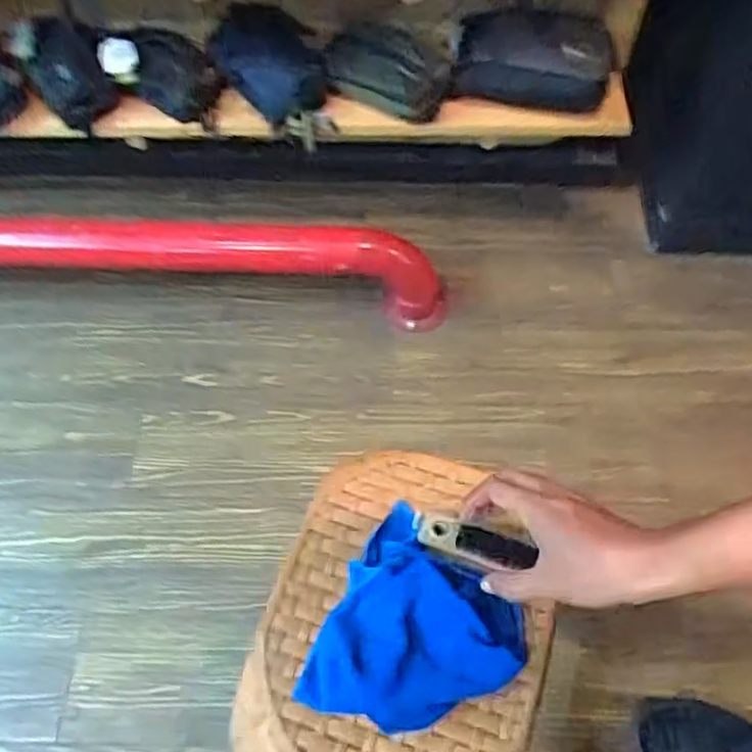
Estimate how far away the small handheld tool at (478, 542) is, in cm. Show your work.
Edge pixels: (417, 529), (536, 563)
True size across the line of sight ≈ 11.3 cm
Size in the image = √((536 − 417)² + (563 − 529)²) = 124 px
Focal length ≈ 690 px
Depth = focal length × true size ÷ size in the image = 690 × 11.3 ÷ 124 = 62.9 cm
